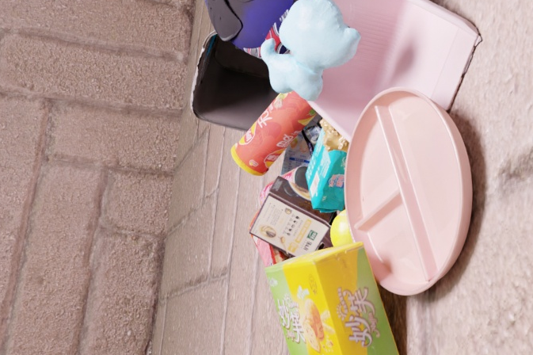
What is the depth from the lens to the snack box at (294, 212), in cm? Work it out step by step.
Opposite edges: (260, 204), (329, 244)
Physical size parallel to the image plane ≈ 12.4 cm
Size in pixels = sqrt((329 - 260)^2 + (244 - 204)^2) = 80 px
Focal length ≈ 730 px
Distance = focal length * physical size / size in pixels = 730 * 12.4 / 80 = 113.2 cm
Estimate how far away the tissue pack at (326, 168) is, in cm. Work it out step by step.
Opposite edges: (327, 124), (322, 212)
Physical size parallel to the image plane ≈ 13.0 cm
Size in pixels = sqrt((327 - 322)^2 + (212 - 124)^2) = 88 px
Distance = focal length * physical size / size in pixels = 730 * 13.0 / 88 = 107.8 cm
